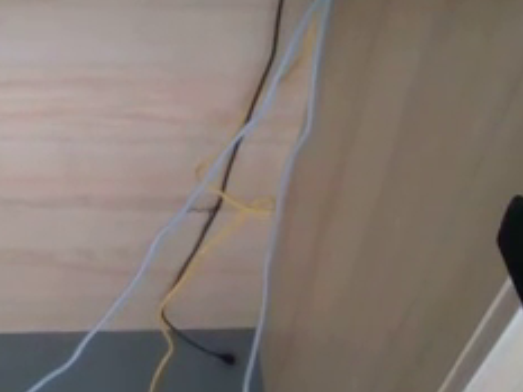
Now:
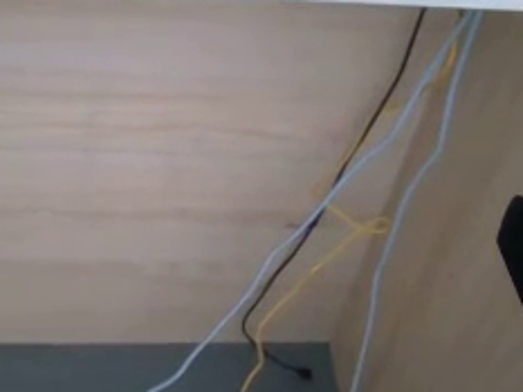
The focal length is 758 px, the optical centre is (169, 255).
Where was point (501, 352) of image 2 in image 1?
[358, 328]
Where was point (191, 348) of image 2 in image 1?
[116, 336]
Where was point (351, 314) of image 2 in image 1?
[267, 299]
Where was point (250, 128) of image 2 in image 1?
[134, 112]
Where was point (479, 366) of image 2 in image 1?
[345, 343]
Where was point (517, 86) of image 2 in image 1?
[364, 58]
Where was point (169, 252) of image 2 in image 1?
[76, 238]
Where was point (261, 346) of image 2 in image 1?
[187, 333]
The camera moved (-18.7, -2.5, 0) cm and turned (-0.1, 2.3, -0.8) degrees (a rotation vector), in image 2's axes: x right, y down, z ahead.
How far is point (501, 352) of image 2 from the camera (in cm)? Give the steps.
Same point in image 1: (358, 328)
Lens distortion: small
Corrected for the turn = (358, 328) rotated by (0.1, -2.3, 0.8) degrees = (325, 328)
Disparity in x = 325 − 501 = -176 px
Pixels from centre = 325 − 169 = 156 px
Depth = (focal length × move right − pixels from centre × move ahead) / disparity = (758 × (-18.7) − 156 × 0) / (-176) = (-14174.6 − 0) / (-176) = -14174.6 / (-176) = 80.5 cm
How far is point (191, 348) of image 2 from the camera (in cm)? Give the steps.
Same point in image 1: (116, 336)
Lens distortion: small
Corrected for the turn = (116, 336) rotated by (0.1, -2.3, 0.8) degrees = (84, 334)
Disparity in x = 84 − 191 = -107 px
Pixels from centre = 84 − 169 = -85 px
Depth = (focal length × move right − pixels from centre × move ahead) / disparity = (758 × (-18.7) − (-85) × 0) / (-107) = (-14174.6 − 0) / (-107) = -14174.6 / (-107) = 132.5 cm
